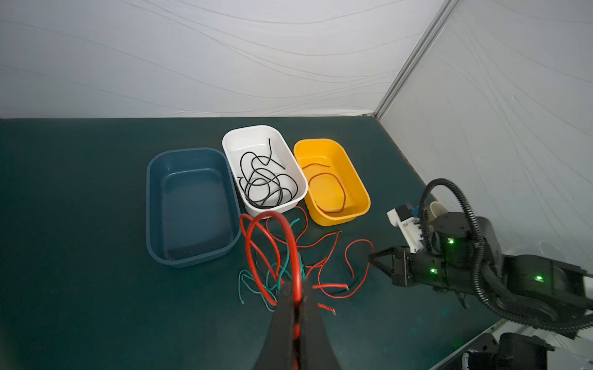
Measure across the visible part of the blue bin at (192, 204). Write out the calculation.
Physical size: about 25.1 cm
Opposite edges: (191, 148), (193, 264)
Size in the image = sqrt((193 - 191)^2 + (264 - 148)^2) = 116 px
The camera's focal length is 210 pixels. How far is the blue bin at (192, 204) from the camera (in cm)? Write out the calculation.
Depth = focal length * physical size / size in the image = 210 * 25.1 / 116 = 45.4 cm
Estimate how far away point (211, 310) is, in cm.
37.8
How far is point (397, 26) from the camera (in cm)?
65.2
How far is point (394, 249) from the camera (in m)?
0.421
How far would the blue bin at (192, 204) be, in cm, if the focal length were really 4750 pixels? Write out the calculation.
Depth = focal length * physical size / size in the image = 4750 * 25.1 / 116 = 1027.8 cm
